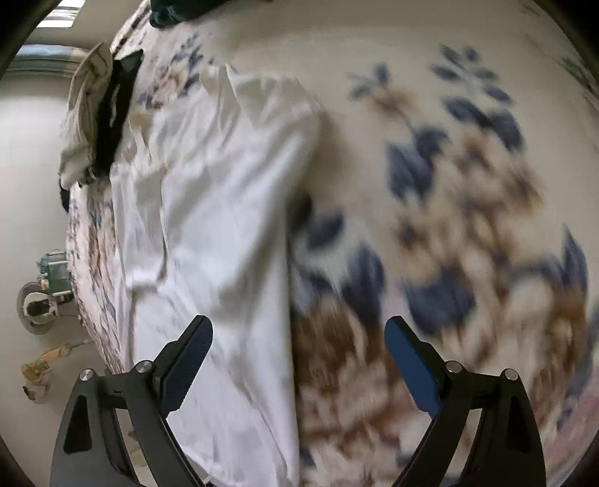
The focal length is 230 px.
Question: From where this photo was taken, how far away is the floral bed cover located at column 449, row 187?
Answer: 12.0 cm

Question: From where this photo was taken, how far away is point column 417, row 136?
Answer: 12.4 cm

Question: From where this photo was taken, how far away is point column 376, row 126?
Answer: 13.5 cm

